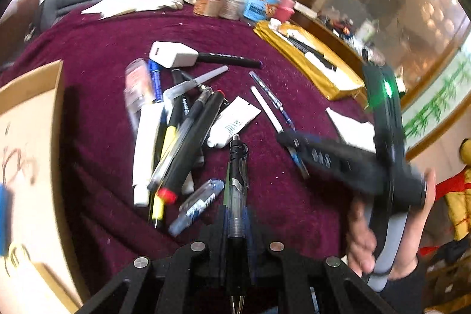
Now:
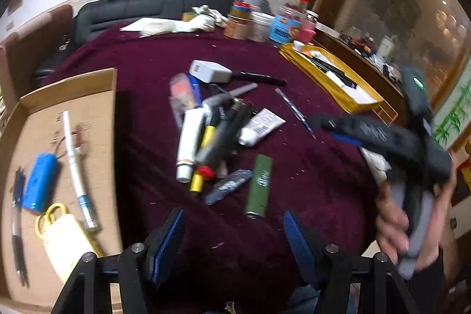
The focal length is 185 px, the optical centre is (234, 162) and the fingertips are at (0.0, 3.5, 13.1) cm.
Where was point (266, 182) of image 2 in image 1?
[240, 196]
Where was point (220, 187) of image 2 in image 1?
[186, 211]
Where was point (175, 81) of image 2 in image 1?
[132, 69]
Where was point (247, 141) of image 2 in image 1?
[216, 143]
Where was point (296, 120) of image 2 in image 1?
[274, 110]
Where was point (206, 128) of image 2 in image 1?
[166, 130]
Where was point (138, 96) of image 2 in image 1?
[89, 93]
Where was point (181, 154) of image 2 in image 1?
[136, 170]
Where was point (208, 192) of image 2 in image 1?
[172, 218]
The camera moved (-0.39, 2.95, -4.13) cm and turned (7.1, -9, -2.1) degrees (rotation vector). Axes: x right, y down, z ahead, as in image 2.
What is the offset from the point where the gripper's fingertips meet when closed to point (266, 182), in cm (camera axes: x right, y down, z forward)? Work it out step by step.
Same point in image 1: (240, 196)
Lens distortion: small
Without the rotation = (240, 196) rotated by (-7.1, 9, 2.1) degrees = (268, 222)
Parallax in y = 222 − 182 = 40 px
Pixels from centre = 222 − 162 = 60 px
Depth = (focal length × move down − pixels from centre × move ahead) / parallax = (185 × 2.95 − 60 × (-4.13)) / 40 = (545.75 − (-247.8)) / 40 = 793.55 / 40 = 19.8 cm
Right of the camera = (x − centre x) × depth / focal length = (266 − 234) × 19.8 / 185 = 3.4 cm
Down from the camera = (y − centre y) × depth / focal length = (182 − 162) × 19.8 / 185 = 2.1 cm
Offset = (right, down, depth) − fingertips = (3.4, 2.1, 19.8) − (0.0, 3.5, 13.1) = (3.4, -1.4, 6.7) cm
Between the fingers? no
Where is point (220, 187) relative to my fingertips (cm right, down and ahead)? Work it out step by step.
Same point in image 1: (186, 211)
Lens distortion: small
Without the rotation = (186, 211) rotated by (-7.1, 9, 2.1) degrees = (213, 233)
Parallax in y = 233 − 187 = 46 px
Pixels from centre = 233 − 162 = 71 px
Depth = (focal length × move down − pixels from centre × move ahead) / parallax = (185 × 2.95 − 71 × (-4.13)) / 46 = (545.75 − (-293.23)) / 46 = 838.98 / 46 = 18.2 cm
Right of the camera = (x − centre x) × depth / focal length = (220 − 234) × 18.2 / 185 = -1.4 cm
Down from the camera = (y − centre y) × depth / focal length = (187 − 162) × 18.2 / 185 = 2.5 cm
Offset = (right, down, depth) − fingertips = (-1.4, 2.5, 18.2) − (0.0, 3.5, 13.1) = (-1.4, -1.0, 5.1) cm
Between the fingers? no
